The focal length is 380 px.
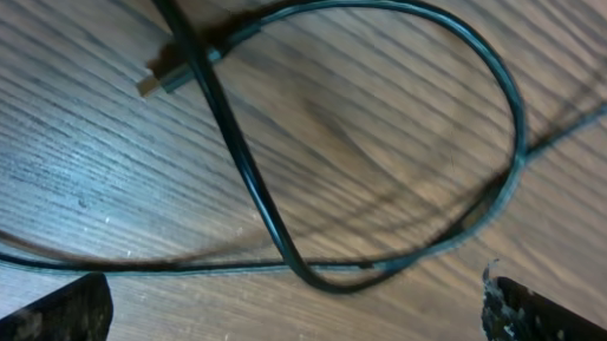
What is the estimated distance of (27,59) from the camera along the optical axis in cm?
11.6

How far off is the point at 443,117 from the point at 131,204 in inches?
5.16

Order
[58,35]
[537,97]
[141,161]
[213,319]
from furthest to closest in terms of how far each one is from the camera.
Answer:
1. [213,319]
2. [537,97]
3. [141,161]
4. [58,35]

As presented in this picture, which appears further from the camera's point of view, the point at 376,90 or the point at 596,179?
the point at 596,179

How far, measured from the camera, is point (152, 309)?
0.611 ft

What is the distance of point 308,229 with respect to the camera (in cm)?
17.8

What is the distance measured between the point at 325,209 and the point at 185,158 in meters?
0.065

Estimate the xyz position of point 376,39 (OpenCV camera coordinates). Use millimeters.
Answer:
(26, -46, 134)

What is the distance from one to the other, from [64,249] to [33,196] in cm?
2.8

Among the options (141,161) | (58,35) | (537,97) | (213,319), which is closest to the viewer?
(58,35)

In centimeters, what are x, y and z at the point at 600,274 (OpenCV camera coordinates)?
(19.3, 6.8, 25.1)

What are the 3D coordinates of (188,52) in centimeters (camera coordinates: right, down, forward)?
(-3.7, -3.8, 12.1)

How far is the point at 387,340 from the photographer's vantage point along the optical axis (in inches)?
9.55

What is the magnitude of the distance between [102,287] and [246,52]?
82mm

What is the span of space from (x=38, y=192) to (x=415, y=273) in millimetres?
180

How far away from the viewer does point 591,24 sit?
148 millimetres

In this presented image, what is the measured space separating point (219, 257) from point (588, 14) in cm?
18.2

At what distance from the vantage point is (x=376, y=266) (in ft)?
0.660

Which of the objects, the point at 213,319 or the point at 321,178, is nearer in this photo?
the point at 321,178

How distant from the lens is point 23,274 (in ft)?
0.525

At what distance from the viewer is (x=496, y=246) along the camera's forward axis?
8.35 inches

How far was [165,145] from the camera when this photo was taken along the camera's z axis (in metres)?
0.141
